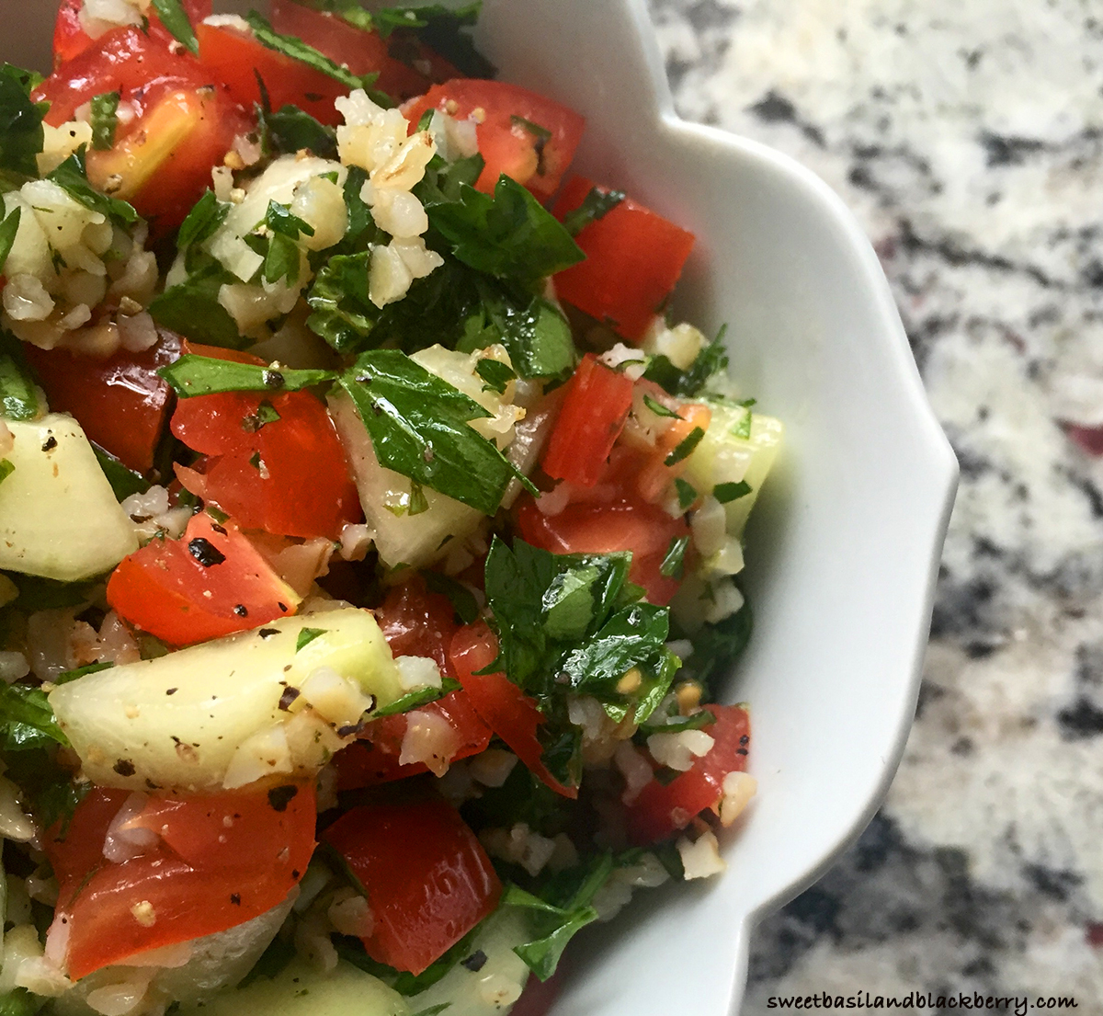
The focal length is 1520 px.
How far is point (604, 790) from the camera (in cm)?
15.2
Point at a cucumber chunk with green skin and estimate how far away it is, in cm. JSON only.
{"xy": [232, 706], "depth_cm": 12.4}
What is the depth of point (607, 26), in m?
0.15
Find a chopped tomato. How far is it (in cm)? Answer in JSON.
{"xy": [176, 871], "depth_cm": 12.8}
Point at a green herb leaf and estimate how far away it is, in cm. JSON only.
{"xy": [426, 429], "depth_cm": 13.3}
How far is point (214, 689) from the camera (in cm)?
12.5
